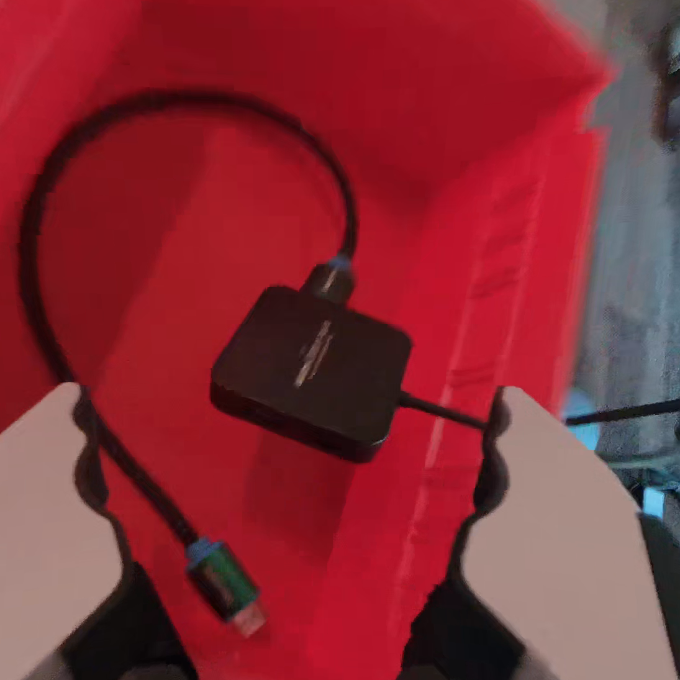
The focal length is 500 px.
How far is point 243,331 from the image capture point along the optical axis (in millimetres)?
169

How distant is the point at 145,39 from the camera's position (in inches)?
10.01

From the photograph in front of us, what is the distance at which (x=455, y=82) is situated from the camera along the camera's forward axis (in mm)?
266

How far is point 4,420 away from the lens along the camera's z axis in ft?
0.583

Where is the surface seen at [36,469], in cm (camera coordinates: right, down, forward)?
(-5.6, 2.4, 8.4)

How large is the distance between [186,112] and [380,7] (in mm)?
98

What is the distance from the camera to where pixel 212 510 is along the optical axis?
0.207m

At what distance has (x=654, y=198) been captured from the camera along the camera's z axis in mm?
1917

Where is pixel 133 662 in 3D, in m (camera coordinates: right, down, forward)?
(-0.031, 0.049, 0.066)

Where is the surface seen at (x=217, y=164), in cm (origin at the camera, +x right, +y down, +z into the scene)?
(-6.3, -8.4, 25.9)

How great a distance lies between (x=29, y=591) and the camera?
61mm

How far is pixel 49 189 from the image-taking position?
20.8cm

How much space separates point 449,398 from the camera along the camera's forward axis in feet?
0.739
